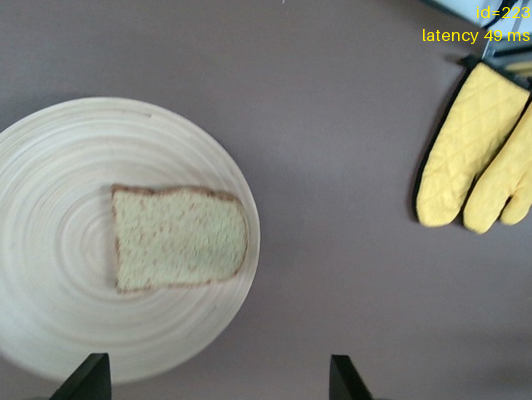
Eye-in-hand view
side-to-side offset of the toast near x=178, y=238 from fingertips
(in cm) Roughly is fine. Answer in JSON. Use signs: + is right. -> {"right_cm": -6}
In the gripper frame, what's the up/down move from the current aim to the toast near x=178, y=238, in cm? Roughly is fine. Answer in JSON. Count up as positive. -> {"up_cm": 4}
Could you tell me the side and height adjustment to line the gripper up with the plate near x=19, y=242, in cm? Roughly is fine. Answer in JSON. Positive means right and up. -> {"right_cm": -21, "up_cm": 4}
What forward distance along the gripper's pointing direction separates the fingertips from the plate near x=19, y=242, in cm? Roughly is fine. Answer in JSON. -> {"estimate_cm": 21}
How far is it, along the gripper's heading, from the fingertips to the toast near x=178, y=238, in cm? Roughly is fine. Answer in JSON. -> {"estimate_cm": 24}
